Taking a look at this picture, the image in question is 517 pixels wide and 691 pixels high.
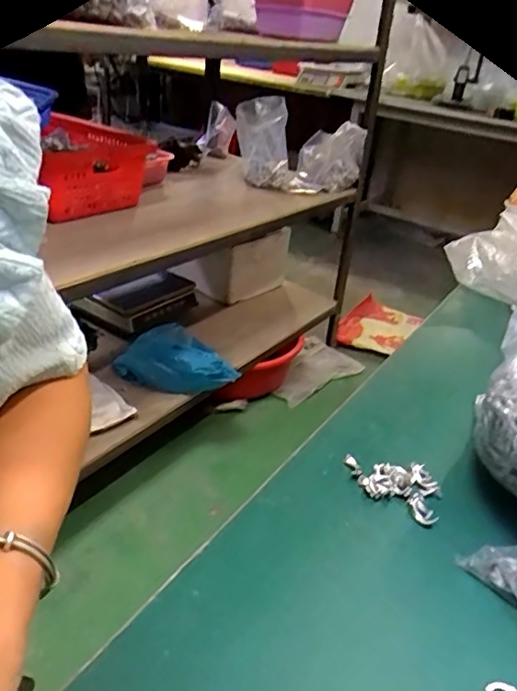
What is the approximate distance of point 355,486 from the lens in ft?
1.205

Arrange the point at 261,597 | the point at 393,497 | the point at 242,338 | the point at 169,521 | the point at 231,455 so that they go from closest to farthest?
the point at 261,597, the point at 393,497, the point at 169,521, the point at 231,455, the point at 242,338

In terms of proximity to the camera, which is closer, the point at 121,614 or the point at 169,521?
the point at 121,614

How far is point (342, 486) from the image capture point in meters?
0.367

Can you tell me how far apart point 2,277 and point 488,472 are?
326 millimetres

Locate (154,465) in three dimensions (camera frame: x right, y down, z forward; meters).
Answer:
(-0.264, 0.304, 1.378)

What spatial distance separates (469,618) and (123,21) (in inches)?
39.23

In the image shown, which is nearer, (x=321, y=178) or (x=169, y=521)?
(x=169, y=521)

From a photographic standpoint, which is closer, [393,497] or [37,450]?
[37,450]

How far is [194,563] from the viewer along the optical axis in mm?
303

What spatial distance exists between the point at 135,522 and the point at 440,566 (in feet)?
3.241

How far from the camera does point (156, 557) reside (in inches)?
44.65

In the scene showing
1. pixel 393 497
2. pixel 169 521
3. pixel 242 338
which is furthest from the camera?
pixel 242 338

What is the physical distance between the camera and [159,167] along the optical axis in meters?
1.491

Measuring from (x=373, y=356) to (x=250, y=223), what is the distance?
2.141 ft

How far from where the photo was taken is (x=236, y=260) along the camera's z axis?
1685 millimetres

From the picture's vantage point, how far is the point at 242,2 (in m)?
1.624

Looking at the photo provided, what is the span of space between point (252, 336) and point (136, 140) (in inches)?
24.27

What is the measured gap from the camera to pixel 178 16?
1551 millimetres

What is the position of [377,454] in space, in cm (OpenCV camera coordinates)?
(8.6, 7.9, 39.5)

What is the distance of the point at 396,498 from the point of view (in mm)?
360

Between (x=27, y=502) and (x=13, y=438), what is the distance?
38 millimetres

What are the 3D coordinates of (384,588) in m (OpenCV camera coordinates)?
(0.071, 0.137, 0.307)
